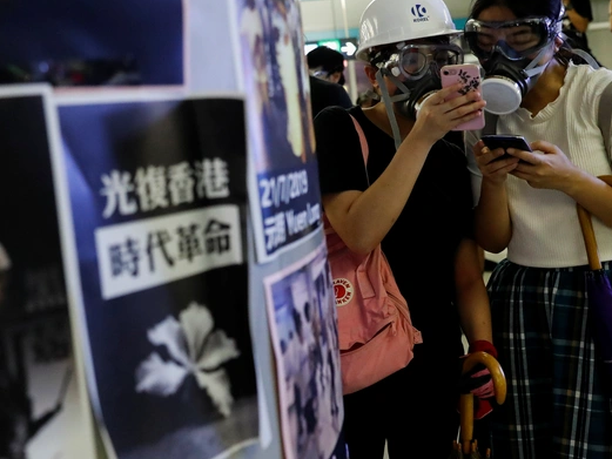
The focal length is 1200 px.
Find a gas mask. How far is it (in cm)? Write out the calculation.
Pixel: (412, 76)
Opposite edges: (387, 115), (445, 41)
Size in pixels = sqrt((445 - 387)**2 + (115 - 41)**2) = 94 px
Physical size ~ 19.7 cm
Distance = focal length * physical size / size in pixels = 1200 * 19.7 / 94 = 251.5 cm
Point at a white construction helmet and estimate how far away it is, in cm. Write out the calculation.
Pixel: (402, 19)
Opposite edges: (358, 32), (446, 6)
Size in pixels = sqrt((446 - 358)**2 + (32 - 6)**2) = 92 px
Physical size ~ 19.3 cm
Distance = focal length * physical size / size in pixels = 1200 * 19.3 / 92 = 251.7 cm
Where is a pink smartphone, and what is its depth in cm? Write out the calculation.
Pixel: (469, 85)
Opposite edges: (458, 65), (476, 129)
Size in pixels = sqrt((476 - 458)**2 + (129 - 65)**2) = 66 px
Physical size ~ 13.2 cm
Distance = focal length * physical size / size in pixels = 1200 * 13.2 / 66 = 240.0 cm
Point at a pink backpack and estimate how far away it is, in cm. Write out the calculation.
Pixel: (367, 309)
Opposite edges: (352, 116), (378, 379)
Size in pixels = sqrt((378 - 352)**2 + (379 - 116)**2) = 264 px
Physical size ~ 54.7 cm
Distance = focal length * physical size / size in pixels = 1200 * 54.7 / 264 = 248.6 cm
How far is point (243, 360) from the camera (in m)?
1.529
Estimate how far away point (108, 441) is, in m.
1.423
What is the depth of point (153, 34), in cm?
144.7
